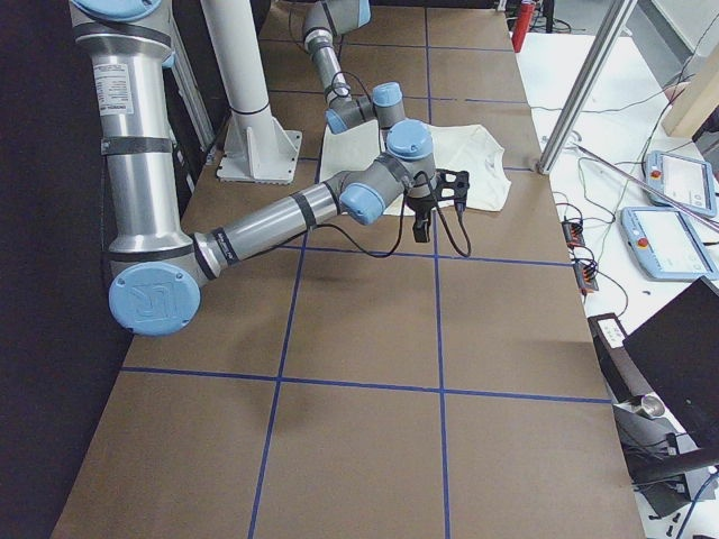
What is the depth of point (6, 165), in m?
0.71
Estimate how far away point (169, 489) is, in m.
0.88
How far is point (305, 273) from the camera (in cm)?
119.7
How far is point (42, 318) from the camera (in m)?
0.82
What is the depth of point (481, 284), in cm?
118.2
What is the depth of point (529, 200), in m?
1.36
